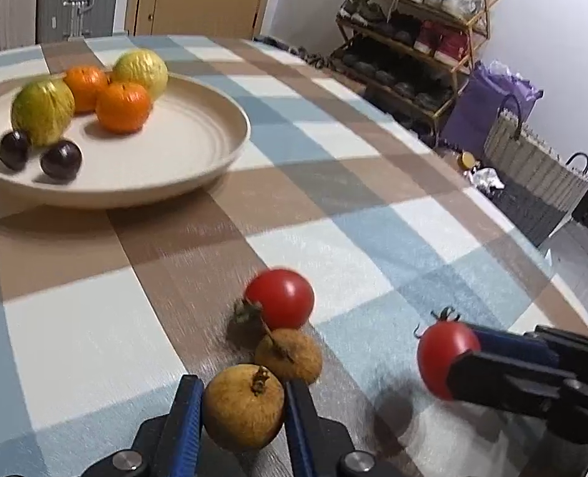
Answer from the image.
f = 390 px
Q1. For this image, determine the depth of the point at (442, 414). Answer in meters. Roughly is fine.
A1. 0.16

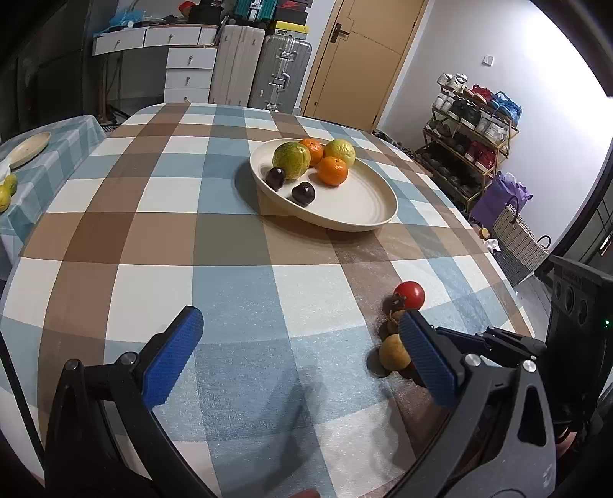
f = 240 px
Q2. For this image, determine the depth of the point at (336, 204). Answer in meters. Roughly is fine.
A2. 0.29

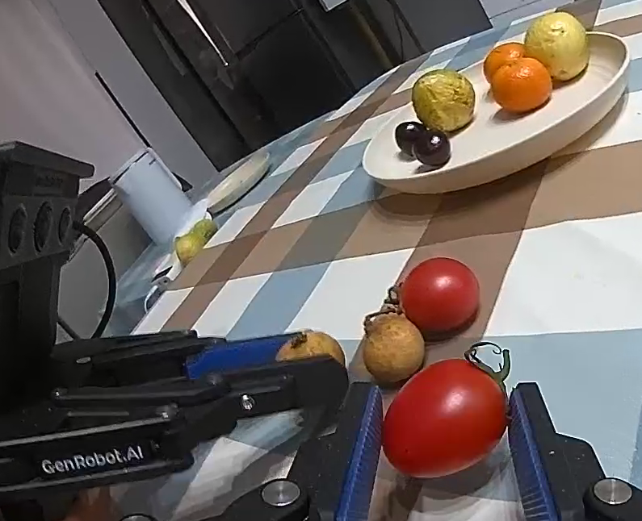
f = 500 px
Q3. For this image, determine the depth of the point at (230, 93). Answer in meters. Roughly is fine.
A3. 2.69

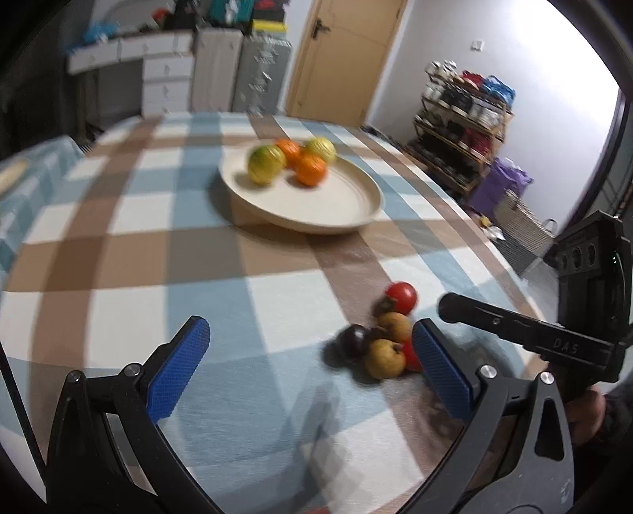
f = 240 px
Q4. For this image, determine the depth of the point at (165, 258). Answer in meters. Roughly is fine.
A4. 0.18

